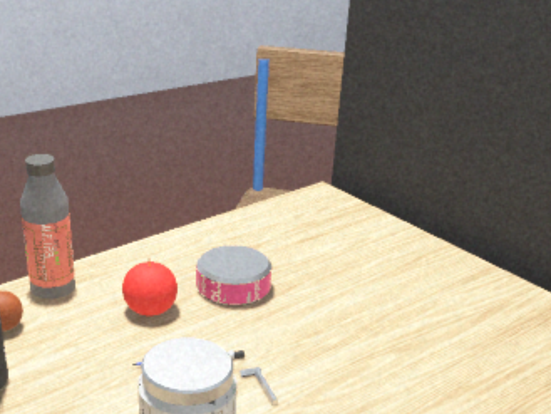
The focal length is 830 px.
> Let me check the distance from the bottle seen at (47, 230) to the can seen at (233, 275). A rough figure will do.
roughly 207 mm
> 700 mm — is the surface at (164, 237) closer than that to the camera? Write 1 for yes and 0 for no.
0
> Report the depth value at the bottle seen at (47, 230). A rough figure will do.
roughly 878 mm
